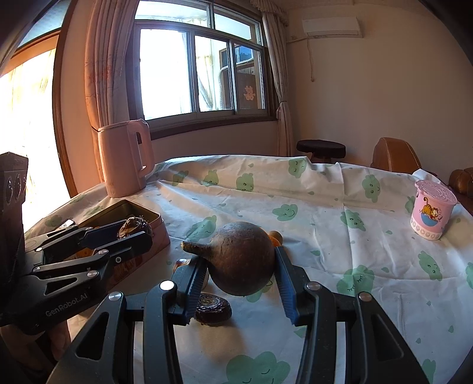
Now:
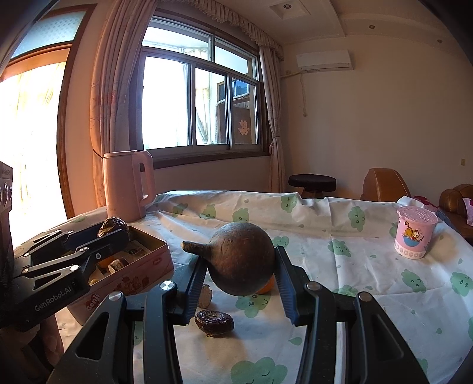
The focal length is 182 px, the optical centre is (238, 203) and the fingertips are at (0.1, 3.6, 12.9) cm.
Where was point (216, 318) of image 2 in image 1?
[210, 306]
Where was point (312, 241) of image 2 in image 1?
[324, 211]
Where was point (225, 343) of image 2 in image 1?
[222, 333]
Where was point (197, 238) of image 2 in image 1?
[197, 208]
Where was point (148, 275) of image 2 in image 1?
[143, 256]
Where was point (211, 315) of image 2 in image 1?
[206, 301]
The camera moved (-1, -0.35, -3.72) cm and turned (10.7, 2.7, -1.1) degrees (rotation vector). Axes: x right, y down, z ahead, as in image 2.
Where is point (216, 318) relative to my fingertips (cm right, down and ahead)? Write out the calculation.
Match in image 1: (210, 306)
Lens distortion: too large to triangulate
Depth by eye: about 15.9 cm
Right of the camera: about -2.3 cm
Down from the camera: about 11.9 cm
From the fingertips = (right, down, depth) - fingertips = (-2.3, 11.9, 15.9) - (0.1, 3.6, 12.9) = (-2.4, 8.3, 3.0) cm
Between the fingers? no
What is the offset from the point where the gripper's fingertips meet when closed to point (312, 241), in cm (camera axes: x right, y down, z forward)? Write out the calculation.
Match in image 1: (324, 211)
Lens distortion: small
Without the rotation = (324, 211) rotated by (-10.7, -2.7, 1.1) degrees = (315, 247)
Parallax in y = 247 - 241 = 6 px, too small to triangulate
Depth by eye: about 34.6 cm
Right of the camera: about 15.3 cm
Down from the camera: about 7.9 cm
From the fingertips = (right, down, depth) - fingertips = (15.3, 7.9, 34.6) - (0.1, 3.6, 12.9) = (15.2, 4.3, 21.7) cm
Between the fingers? no
